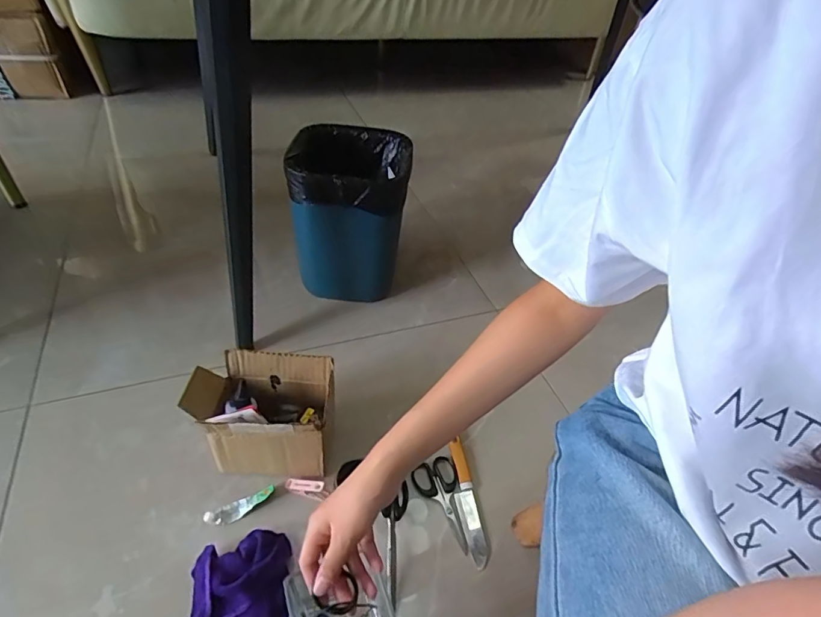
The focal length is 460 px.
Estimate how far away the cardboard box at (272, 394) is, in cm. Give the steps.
Edges: (177, 403), (334, 403)
Actual size ~ 21.3 cm
Size in pixels = 334 - 177 = 157 px
Depth = focal length * actual size / size in pixels = 460 * 21.3 / 157 = 62.4 cm
